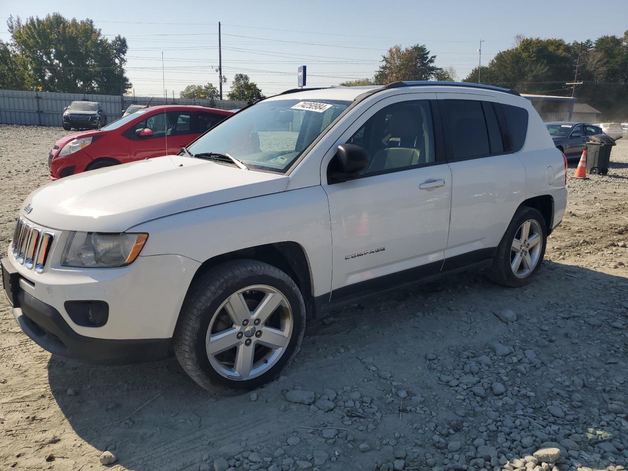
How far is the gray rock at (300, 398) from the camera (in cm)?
325.6
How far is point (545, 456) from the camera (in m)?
2.70
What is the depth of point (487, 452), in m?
2.79
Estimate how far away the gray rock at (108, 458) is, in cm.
268.2
